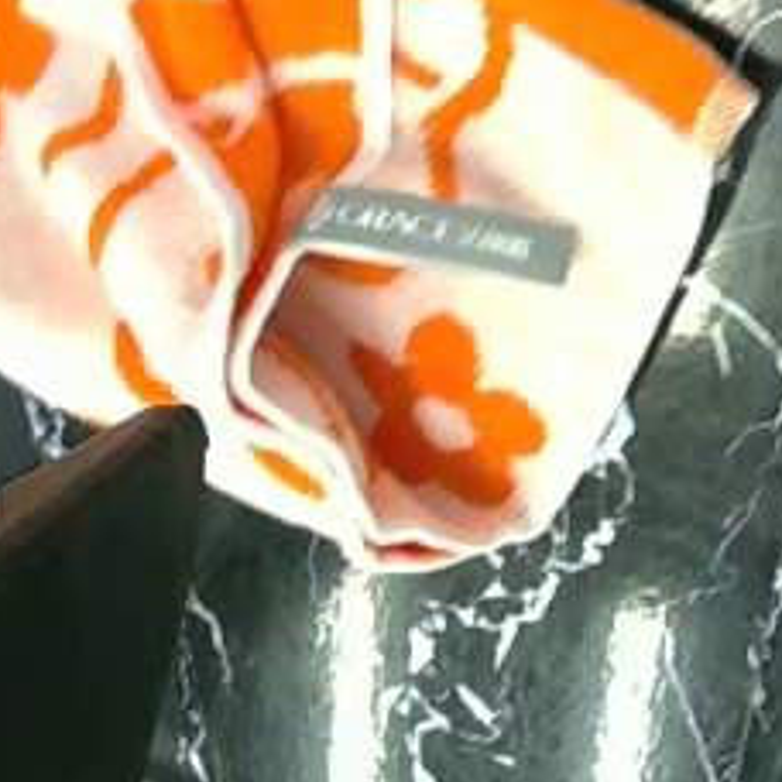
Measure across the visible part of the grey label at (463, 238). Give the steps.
True size ~ 5.2 cm
Edges: (310, 213), (570, 257)
Size in pixels = sqrt((570 - 310)**2 + (257 - 213)**2) = 264 px
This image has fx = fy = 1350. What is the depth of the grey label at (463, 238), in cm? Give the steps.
Distance from the camera = focal length * true size / size in pixels = 1350 * 5.2 / 264 = 26.6 cm
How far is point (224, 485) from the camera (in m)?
0.316
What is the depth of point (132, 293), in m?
0.279
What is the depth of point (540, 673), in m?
0.327
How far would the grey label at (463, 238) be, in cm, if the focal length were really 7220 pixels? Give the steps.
Distance from the camera = focal length * true size / size in pixels = 7220 * 5.2 / 264 = 142.2 cm
